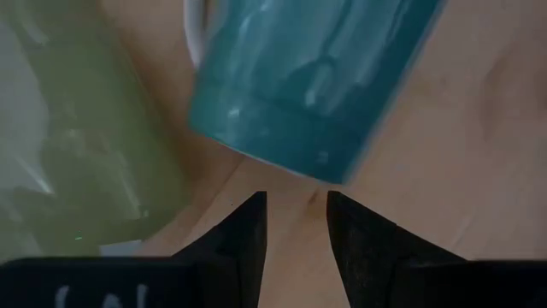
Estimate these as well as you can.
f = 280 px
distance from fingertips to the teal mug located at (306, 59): 55 millimeters
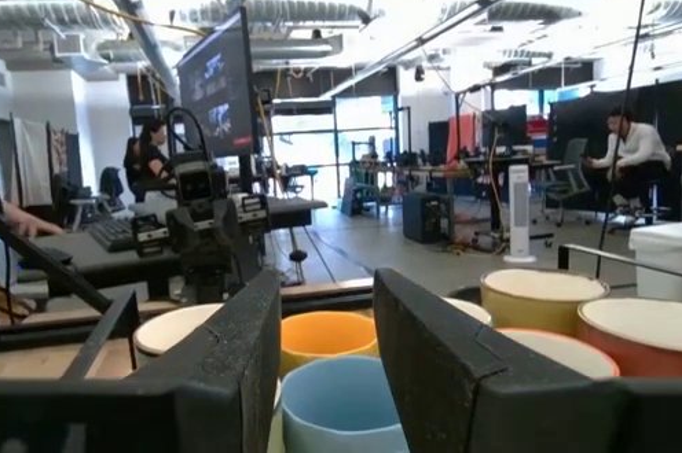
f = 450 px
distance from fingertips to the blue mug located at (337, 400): 223 millimeters
